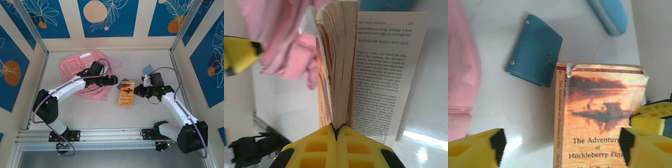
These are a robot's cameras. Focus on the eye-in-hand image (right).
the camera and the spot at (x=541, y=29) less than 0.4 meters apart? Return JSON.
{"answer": true}

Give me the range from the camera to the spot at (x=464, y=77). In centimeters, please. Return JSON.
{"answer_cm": 13.2}

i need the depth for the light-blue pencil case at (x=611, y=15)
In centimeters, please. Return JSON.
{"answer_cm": 34.6}

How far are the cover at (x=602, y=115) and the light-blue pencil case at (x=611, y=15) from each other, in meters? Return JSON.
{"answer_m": 0.278}

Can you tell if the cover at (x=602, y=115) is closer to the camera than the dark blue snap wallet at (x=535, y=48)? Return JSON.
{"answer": true}

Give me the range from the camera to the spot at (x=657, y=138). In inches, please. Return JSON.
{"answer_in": 2.9}

